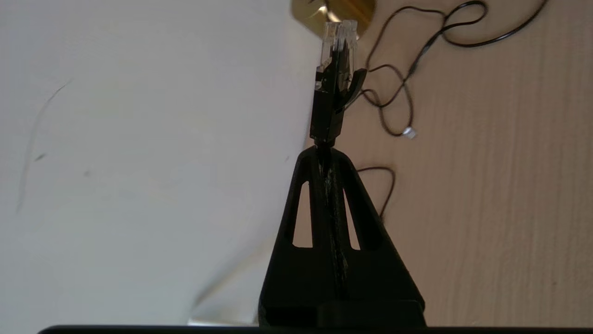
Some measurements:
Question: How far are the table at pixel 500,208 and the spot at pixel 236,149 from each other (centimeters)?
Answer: Roughly 38.2 centimeters.

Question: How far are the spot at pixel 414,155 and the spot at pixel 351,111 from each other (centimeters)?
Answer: Roughly 15.0 centimeters.

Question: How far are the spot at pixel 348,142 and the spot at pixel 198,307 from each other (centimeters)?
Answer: Roughly 36.2 centimeters.

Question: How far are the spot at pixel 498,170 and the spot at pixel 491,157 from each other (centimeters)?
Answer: Roughly 1.7 centimeters.

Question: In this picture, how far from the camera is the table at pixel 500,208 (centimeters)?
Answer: Roughly 33.8 centimeters.

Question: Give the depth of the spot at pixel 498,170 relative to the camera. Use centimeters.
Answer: Roughly 34.8 centimeters.

